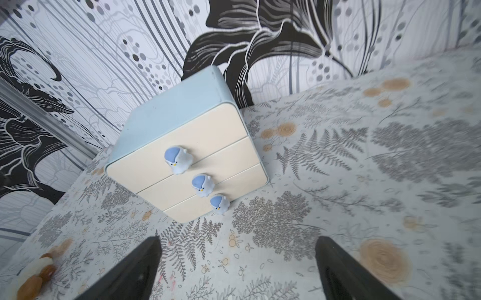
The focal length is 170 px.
How far across, left or right, is the blue penguin-shaped knob seen at (179, 158) from the jaws? [centimetres] 6.5 centimetres to the left.
Could you estimate how far the bottom drawer seen at (251, 178) is from the fingertips of the gripper? [centimetres] About 17.0 centimetres.
How much farther forward along the gripper's pointing direction is the blue penguin-shaped knob seen at (179, 158) than the fingertips? [centimetres] About 9.6 centimetres.
